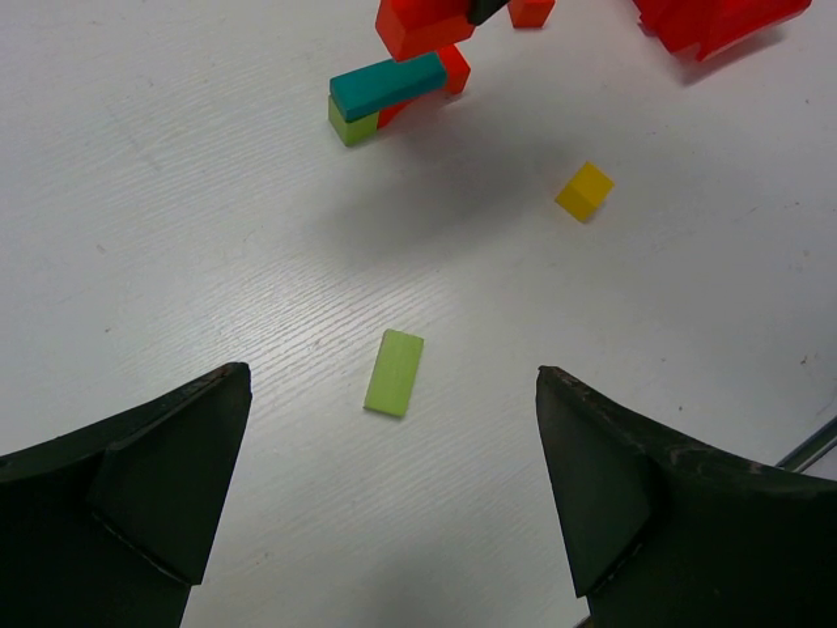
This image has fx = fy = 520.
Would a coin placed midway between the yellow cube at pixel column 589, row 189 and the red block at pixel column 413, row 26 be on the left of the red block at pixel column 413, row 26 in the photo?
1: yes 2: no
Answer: 2
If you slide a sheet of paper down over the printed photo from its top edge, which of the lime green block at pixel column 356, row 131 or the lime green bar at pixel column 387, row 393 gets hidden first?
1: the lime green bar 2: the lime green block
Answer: 2
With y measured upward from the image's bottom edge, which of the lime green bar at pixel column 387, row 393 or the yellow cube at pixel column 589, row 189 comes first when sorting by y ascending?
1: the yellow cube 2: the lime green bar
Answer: 2
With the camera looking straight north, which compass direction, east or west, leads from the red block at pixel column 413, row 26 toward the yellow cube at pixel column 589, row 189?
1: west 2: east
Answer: 2
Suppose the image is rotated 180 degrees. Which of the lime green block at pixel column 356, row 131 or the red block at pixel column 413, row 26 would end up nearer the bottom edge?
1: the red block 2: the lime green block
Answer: 1
